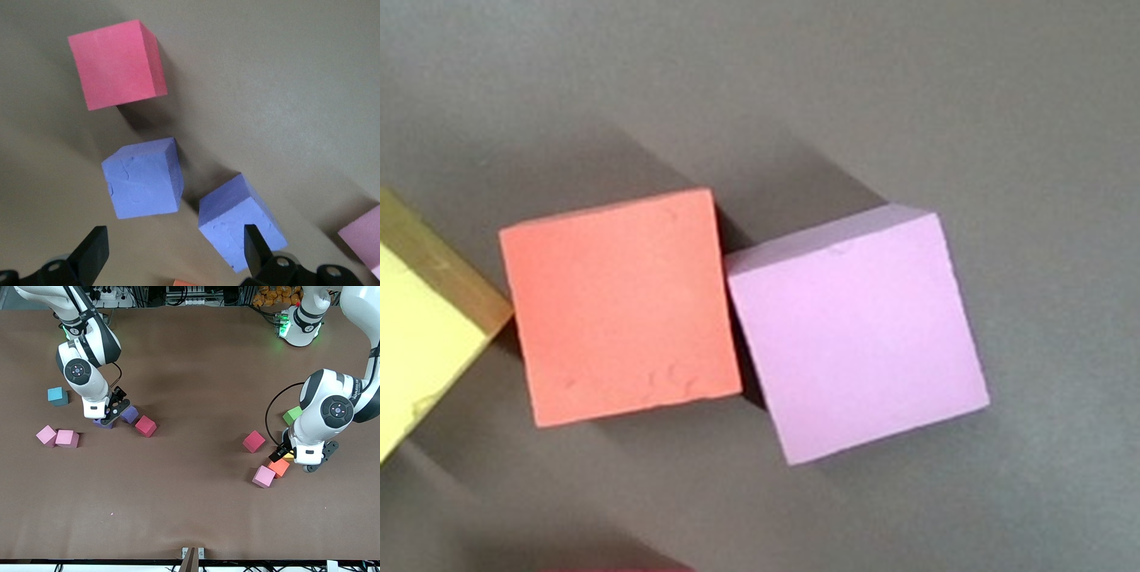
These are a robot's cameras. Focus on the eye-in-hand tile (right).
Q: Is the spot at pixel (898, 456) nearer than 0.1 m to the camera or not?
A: no
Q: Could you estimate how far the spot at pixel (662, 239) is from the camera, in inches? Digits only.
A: 10.5
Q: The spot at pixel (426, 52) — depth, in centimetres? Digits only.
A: 31.1
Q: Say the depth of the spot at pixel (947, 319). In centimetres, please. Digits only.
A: 27.8
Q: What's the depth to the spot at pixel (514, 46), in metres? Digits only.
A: 0.314
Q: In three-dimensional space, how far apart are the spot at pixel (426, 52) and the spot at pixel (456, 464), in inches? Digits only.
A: 5.7
